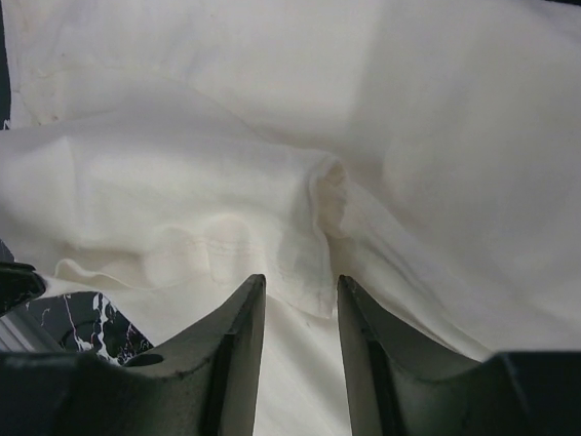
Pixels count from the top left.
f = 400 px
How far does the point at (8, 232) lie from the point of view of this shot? 0.206 metres
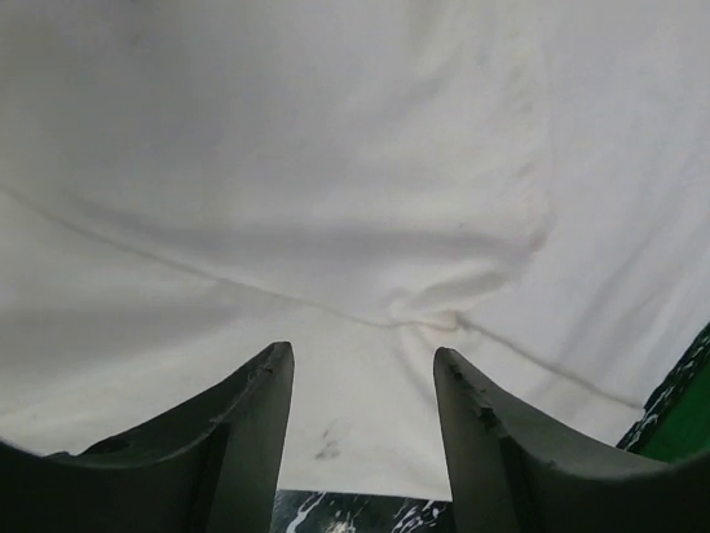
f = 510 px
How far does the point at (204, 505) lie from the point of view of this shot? 0.069 metres
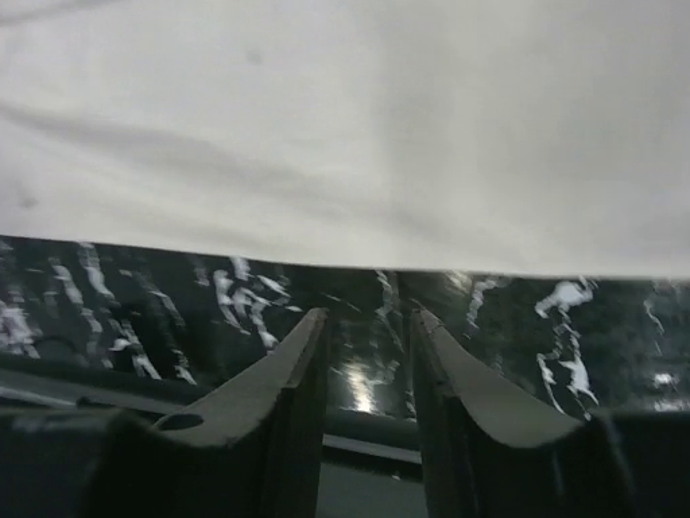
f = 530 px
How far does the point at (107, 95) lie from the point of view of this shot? 0.263 metres
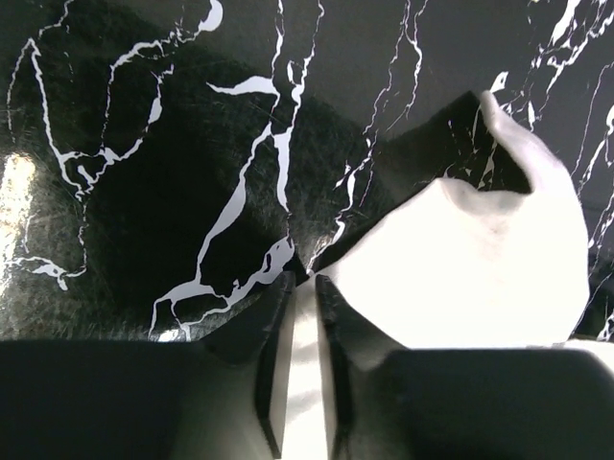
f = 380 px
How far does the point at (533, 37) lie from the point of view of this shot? 0.177 metres
